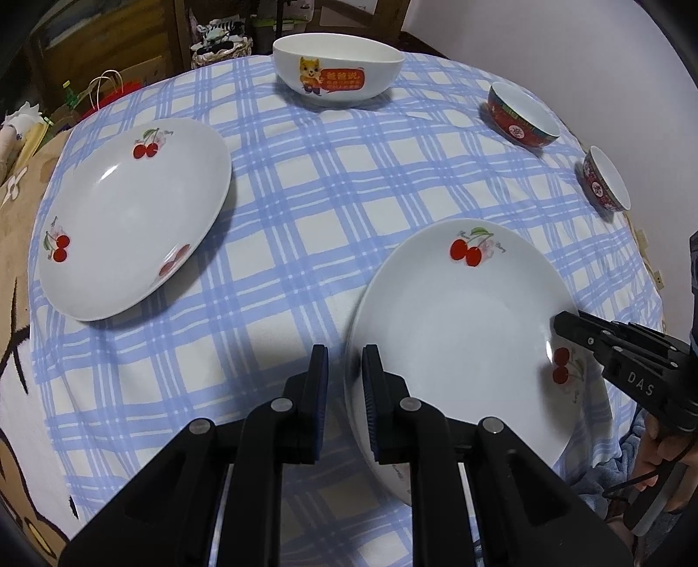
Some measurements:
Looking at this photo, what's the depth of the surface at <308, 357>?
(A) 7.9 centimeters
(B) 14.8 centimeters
B
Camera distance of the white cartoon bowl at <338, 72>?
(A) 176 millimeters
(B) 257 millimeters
A
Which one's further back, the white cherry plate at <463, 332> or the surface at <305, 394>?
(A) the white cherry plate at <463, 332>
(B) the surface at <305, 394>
A
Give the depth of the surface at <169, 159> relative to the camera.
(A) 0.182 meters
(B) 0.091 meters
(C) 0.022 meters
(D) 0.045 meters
A
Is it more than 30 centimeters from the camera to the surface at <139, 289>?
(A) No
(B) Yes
A
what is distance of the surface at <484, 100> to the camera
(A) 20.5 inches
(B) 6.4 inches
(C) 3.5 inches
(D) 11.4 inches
D
